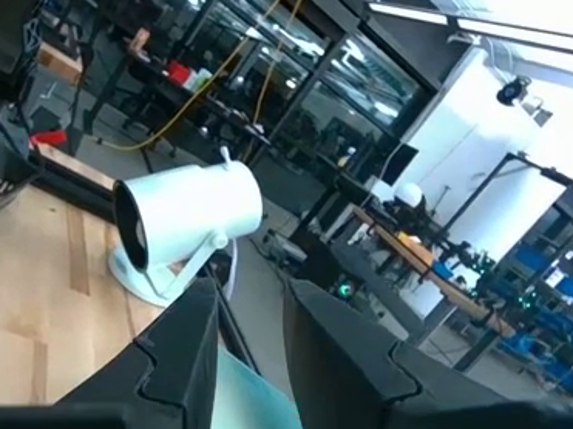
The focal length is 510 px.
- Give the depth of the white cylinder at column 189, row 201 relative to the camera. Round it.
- 55 centimetres
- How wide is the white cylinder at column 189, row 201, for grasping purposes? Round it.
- 9 centimetres
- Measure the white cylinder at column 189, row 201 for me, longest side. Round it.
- 17 centimetres
